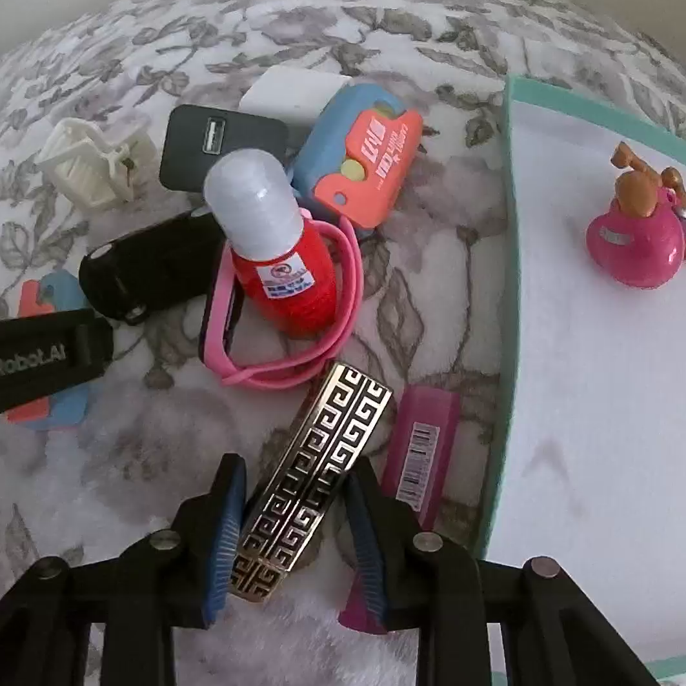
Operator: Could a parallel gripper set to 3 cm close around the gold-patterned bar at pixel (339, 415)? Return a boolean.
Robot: True
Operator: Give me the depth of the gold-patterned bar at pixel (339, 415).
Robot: 11.7 cm
